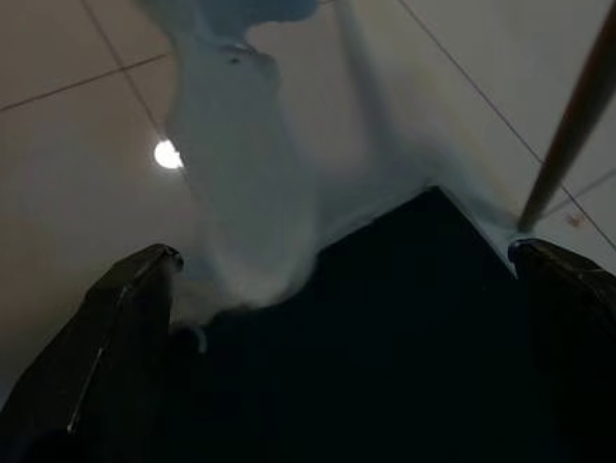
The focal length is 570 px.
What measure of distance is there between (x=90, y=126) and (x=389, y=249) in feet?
1.567

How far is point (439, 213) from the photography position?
0.860 m

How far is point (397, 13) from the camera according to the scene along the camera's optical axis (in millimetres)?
996

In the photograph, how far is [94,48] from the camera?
88.9 cm

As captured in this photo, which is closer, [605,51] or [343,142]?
[605,51]

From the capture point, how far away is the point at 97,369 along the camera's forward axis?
0.074 meters

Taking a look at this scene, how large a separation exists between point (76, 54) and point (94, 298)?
2.972 ft

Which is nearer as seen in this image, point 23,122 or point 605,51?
point 605,51

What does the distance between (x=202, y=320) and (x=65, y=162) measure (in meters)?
0.313

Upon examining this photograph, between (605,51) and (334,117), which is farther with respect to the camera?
(334,117)

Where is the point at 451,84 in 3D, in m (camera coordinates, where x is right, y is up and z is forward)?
(0.244, 0.250, 0.953)

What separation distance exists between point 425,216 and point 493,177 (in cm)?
13.8

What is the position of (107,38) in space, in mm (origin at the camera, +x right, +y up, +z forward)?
(-323, 312, 899)

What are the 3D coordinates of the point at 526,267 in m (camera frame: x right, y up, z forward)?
(0.041, -0.007, 0.108)

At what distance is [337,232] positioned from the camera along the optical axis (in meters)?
0.825

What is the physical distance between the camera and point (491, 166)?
2.964 feet

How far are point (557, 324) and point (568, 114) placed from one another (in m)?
0.637

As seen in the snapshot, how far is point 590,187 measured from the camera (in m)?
0.911

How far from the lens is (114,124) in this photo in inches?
33.47

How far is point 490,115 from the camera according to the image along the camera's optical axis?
3.086ft

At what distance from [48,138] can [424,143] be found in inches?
22.49
